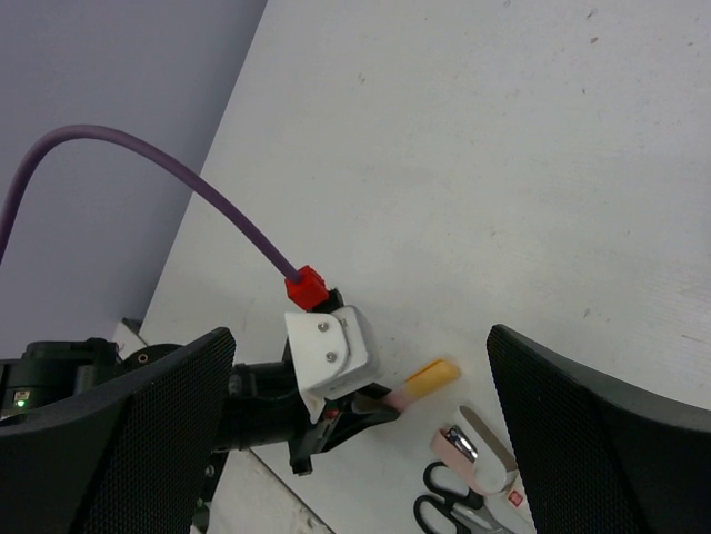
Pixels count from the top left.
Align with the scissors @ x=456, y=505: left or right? right
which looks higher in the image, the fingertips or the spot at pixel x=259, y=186 the spot at pixel x=259, y=186
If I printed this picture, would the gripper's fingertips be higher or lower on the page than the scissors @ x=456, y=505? higher
